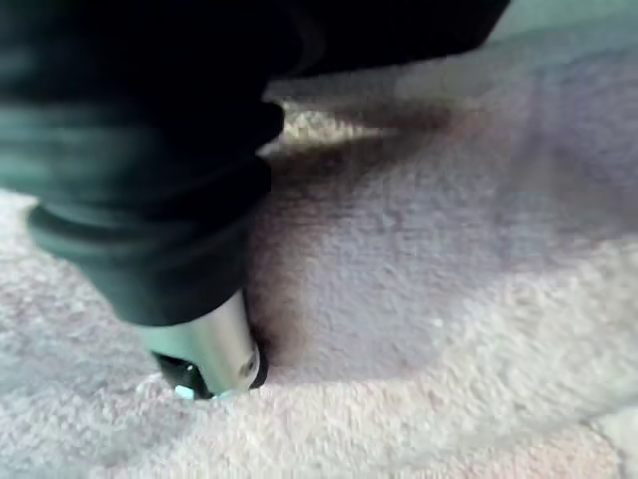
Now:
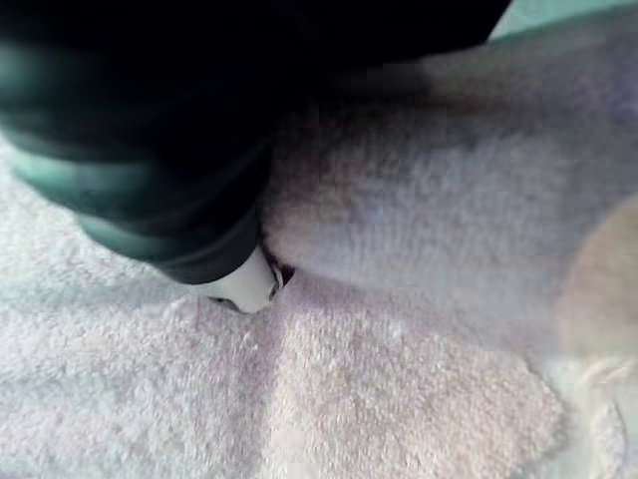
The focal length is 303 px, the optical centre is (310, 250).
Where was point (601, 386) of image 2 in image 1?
out of view
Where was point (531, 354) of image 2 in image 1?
out of view
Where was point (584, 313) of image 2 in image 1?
out of view
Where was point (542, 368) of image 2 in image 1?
out of view
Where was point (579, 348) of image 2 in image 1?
out of view
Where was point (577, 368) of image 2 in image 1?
out of view
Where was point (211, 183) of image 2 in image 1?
on the gripper
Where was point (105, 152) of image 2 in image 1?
on the gripper
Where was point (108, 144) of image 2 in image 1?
on the gripper
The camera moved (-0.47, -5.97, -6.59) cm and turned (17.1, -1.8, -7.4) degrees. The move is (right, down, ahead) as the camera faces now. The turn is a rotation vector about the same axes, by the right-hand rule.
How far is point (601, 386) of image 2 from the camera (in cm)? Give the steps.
Match in image 1: out of view, so can't triangulate
Depth by eye ≈ 12.2 cm
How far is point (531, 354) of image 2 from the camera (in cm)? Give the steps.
Match in image 1: out of view, so can't triangulate
Depth by eye ≈ 12.5 cm
